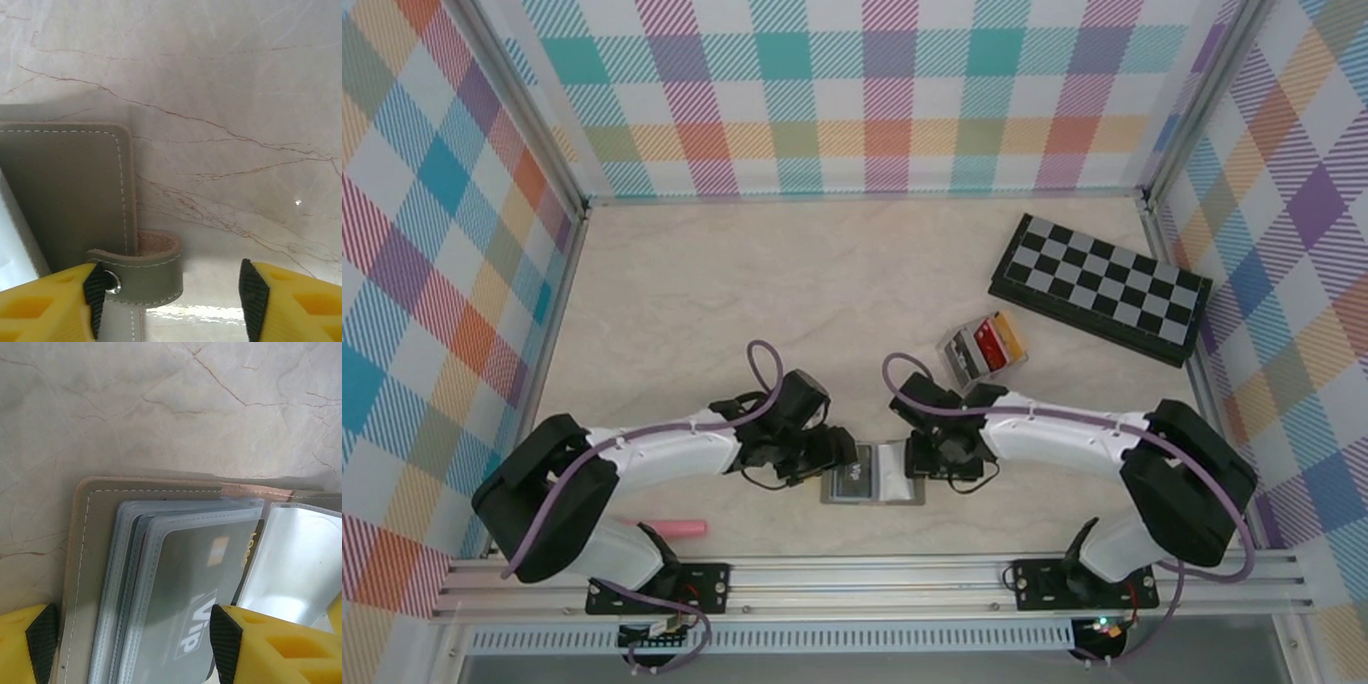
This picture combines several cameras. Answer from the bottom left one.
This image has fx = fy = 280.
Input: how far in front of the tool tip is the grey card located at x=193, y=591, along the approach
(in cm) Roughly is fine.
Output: 1 centimeter from the fingertips.
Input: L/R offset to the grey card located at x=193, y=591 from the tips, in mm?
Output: 22 millimeters to the right.
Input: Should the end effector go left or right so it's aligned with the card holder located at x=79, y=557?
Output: Left, that's it.
